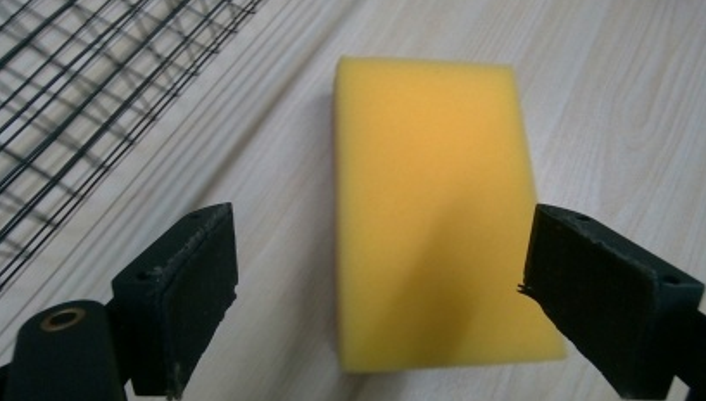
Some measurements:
The z-distance from the camera to pixel (458, 12) is 19.0 centimetres.
The picture puts pixel (584, 142) at a depth of 17.7 centimetres.
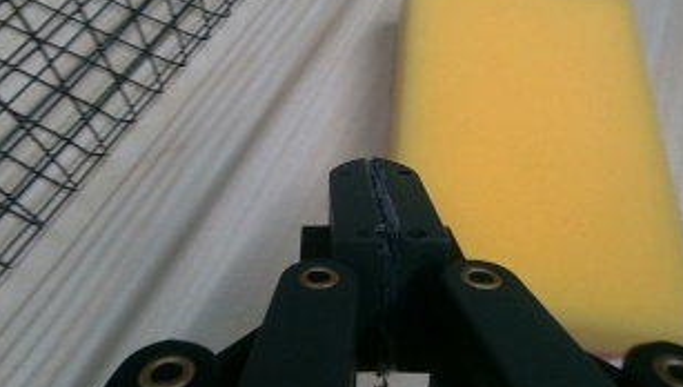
The z-distance from the camera to pixel (112, 290) is 12.9 centimetres.
The picture puts pixel (481, 325) at a depth of 6.2 centimetres.
